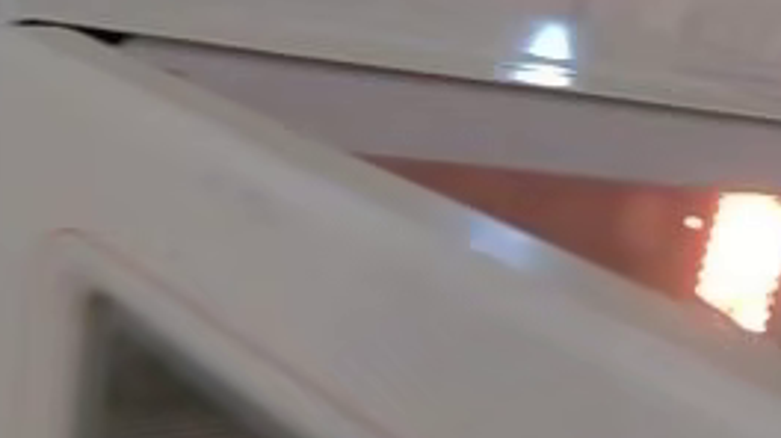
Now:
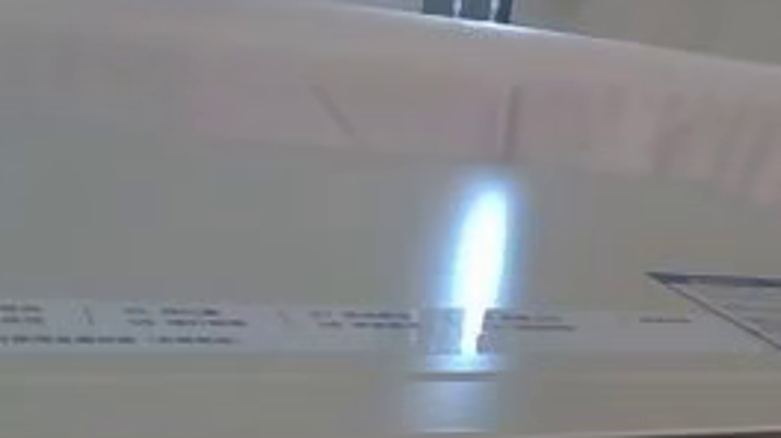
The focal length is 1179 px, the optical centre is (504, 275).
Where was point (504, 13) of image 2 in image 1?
out of view
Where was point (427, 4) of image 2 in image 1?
out of view
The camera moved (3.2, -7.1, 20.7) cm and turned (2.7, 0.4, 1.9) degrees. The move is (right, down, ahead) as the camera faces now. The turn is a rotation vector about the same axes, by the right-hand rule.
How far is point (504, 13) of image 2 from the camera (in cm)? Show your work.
Match in image 1: out of view, so can't triangulate
Depth: about 75.5 cm
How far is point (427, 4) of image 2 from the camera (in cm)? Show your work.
Match in image 1: out of view, so can't triangulate
Depth: about 73.5 cm
